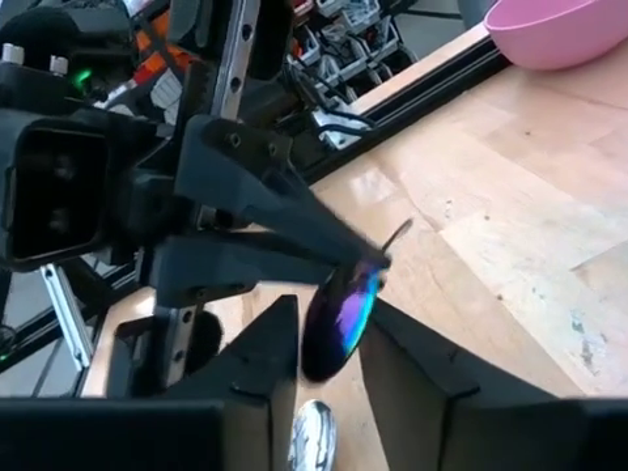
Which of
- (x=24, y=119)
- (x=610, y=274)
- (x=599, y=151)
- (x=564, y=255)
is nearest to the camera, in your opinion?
(x=24, y=119)

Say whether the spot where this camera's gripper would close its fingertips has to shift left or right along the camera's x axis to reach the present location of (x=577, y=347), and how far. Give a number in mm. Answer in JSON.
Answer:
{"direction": "right", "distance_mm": 145}

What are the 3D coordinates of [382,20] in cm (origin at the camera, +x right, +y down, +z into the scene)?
(31.3, -99.5, 198.4)

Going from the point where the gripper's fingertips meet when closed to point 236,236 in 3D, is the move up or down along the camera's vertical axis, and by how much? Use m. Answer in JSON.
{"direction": "up", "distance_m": 0.019}

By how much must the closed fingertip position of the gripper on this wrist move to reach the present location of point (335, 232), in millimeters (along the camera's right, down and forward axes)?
(4, -20, 32)

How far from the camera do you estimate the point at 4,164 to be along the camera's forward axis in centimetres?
11.6

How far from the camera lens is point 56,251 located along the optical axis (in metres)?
0.143

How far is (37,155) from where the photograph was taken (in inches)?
4.91

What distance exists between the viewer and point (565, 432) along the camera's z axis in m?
0.039

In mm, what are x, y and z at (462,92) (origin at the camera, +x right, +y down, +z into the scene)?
(184, -178, 541)

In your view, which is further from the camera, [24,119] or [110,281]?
[110,281]

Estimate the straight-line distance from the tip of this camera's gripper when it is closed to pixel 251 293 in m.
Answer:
0.342

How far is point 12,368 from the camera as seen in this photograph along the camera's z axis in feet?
1.976

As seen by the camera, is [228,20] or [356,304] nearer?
[356,304]

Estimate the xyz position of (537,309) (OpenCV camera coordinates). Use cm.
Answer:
(14.0, 4.7, 27.7)

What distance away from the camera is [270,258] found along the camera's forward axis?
14.7cm

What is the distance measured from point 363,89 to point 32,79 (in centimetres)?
210.7

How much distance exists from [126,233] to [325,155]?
41.0cm

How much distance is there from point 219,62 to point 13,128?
7.6 cm

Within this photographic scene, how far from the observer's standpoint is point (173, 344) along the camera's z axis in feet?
0.576

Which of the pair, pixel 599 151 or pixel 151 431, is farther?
pixel 599 151

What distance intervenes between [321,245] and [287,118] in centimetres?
41.7

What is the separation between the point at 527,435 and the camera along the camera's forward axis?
0.144ft

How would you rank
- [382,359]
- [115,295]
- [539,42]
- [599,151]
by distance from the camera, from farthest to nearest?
[115,295] > [539,42] > [599,151] > [382,359]

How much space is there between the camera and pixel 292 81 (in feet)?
1.637

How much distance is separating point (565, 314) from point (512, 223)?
95 mm

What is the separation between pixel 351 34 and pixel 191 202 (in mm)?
2062
